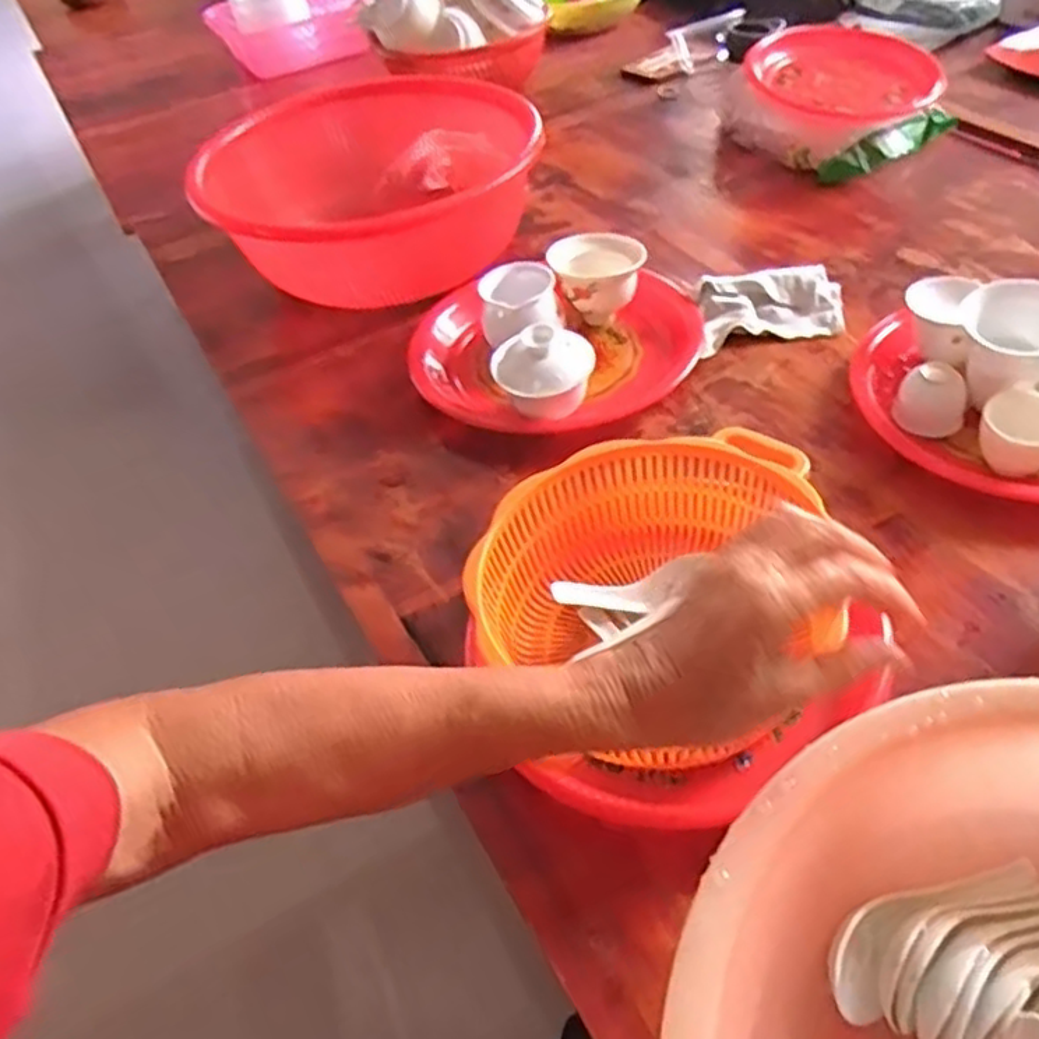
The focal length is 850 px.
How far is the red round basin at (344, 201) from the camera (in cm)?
91.5
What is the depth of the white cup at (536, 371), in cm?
69.6
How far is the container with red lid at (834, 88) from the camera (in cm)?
104.2
